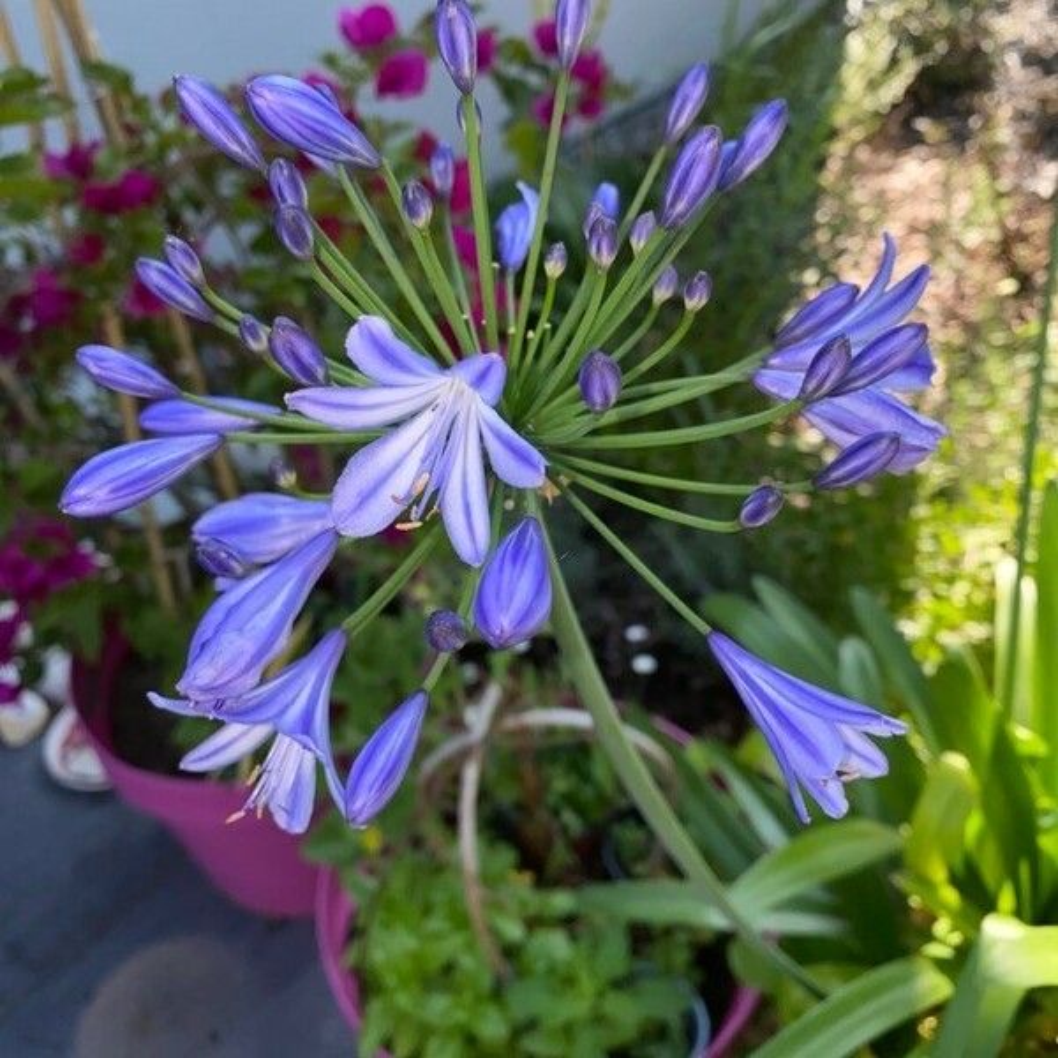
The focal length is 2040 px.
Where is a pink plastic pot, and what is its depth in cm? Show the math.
Location: (198, 810)
Endpoints: (74, 662), (304, 916)
Apparent span = √((304 − 74)² + (916 − 662)²) = 343 px
Actual span ≈ 24.9 cm
Depth = focal length × actual span ÷ apparent span = 2040 × 24.9 ÷ 343 = 148.1 cm
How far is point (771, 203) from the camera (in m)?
1.788
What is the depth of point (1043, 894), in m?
1.217
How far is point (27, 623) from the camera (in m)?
1.364
